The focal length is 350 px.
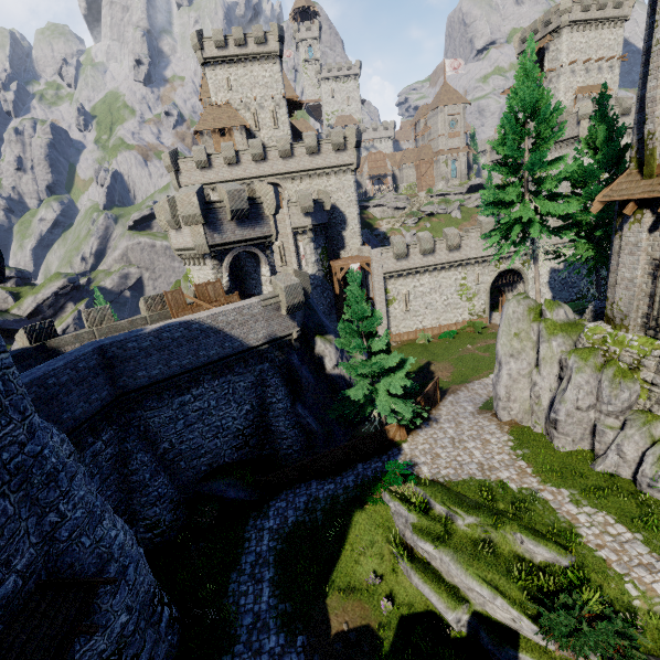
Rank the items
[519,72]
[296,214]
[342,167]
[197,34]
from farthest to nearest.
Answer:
[197,34]
[342,167]
[296,214]
[519,72]

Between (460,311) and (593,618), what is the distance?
34.7m

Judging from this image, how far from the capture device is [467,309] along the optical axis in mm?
42252

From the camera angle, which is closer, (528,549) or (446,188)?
(528,549)

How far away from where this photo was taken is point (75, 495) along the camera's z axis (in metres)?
10.6

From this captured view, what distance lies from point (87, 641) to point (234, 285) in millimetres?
22395

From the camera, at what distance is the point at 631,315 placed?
1549cm

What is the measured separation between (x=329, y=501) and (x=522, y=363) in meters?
12.9

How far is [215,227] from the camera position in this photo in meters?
22.4

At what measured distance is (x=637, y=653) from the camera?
8805 millimetres

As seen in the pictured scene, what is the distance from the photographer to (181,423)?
1906 cm

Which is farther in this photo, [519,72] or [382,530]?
[519,72]

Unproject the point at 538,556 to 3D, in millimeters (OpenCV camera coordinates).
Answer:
(7208, 7872, 12173)

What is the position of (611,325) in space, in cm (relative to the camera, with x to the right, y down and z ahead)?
(1297, -22, 1649)

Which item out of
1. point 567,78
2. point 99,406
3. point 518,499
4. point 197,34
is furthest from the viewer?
point 567,78

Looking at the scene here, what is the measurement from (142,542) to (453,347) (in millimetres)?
31952

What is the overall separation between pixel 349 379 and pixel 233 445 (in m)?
8.70

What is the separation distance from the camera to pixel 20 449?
9439 millimetres

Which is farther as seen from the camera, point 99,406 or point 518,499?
point 99,406

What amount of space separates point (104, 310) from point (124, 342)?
444 centimetres

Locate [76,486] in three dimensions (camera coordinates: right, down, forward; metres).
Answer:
(-7.89, 4.87, 10.75)

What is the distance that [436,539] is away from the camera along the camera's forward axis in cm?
1300

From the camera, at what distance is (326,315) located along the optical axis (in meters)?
42.2
